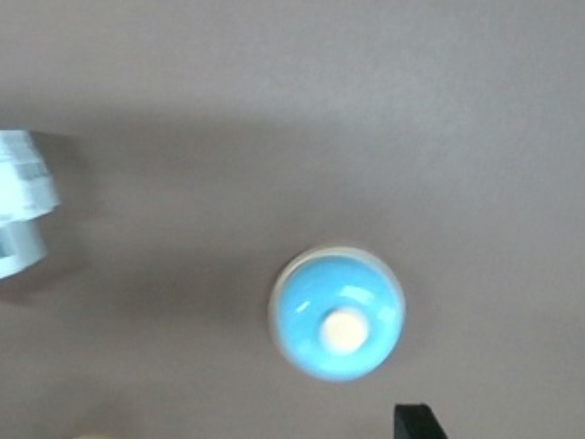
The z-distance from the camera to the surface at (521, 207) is 352 mm.
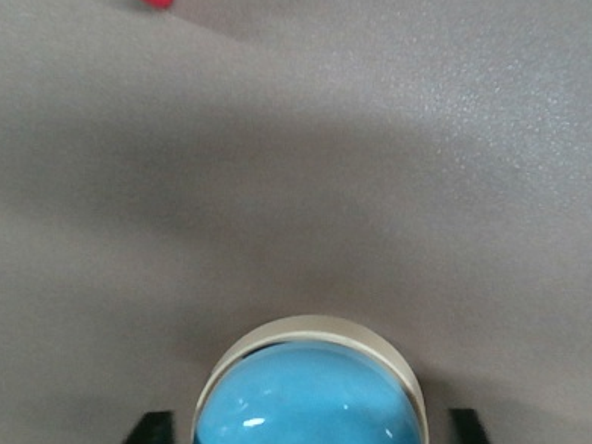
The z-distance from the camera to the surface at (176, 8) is 154 mm.
